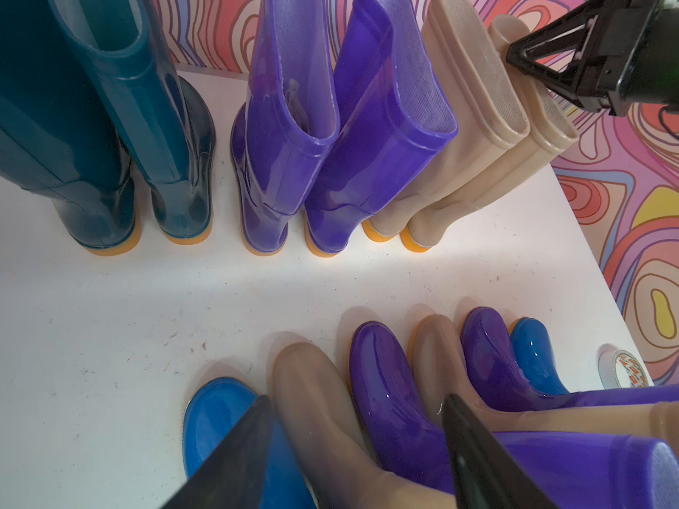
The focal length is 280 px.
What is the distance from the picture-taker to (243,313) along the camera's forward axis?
1.215ft

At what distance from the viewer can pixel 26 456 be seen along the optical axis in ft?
0.912

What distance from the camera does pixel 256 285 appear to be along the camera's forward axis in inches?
15.20

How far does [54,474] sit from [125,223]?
225 mm

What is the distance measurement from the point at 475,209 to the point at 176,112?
330 millimetres

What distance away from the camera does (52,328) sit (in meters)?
0.314

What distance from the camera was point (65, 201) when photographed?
257mm

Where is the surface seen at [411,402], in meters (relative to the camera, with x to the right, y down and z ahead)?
(0.083, 0.159, 0.325)

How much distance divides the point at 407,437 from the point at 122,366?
309 millimetres

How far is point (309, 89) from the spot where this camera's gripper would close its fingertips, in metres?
0.160

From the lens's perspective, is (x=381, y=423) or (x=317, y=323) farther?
(x=317, y=323)

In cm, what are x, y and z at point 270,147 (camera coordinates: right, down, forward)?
(-4.6, -6.8, 19.4)

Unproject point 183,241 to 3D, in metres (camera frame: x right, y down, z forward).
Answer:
(-0.193, -0.015, 0.368)

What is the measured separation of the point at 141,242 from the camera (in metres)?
0.365

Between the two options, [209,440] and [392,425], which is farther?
[392,425]

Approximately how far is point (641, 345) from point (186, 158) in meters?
0.913

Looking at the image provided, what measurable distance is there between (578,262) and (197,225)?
743mm

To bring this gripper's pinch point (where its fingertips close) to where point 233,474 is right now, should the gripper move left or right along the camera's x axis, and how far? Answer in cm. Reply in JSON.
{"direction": "left", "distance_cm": 3.1}

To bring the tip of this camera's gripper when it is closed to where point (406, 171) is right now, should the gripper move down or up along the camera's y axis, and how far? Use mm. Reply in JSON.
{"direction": "up", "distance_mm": 110}

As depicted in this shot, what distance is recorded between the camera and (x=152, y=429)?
12.13 inches

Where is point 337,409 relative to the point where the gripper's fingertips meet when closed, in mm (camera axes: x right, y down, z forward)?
(-7, 106, 213)

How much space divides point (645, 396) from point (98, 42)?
1.504 feet

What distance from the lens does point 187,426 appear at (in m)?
0.293

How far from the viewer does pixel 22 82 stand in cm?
15.9

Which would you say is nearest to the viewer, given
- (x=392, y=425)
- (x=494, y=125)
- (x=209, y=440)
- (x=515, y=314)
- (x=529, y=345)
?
(x=494, y=125)

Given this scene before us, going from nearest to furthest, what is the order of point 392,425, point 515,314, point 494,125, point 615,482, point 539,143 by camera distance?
point 615,482 < point 494,125 < point 539,143 < point 392,425 < point 515,314
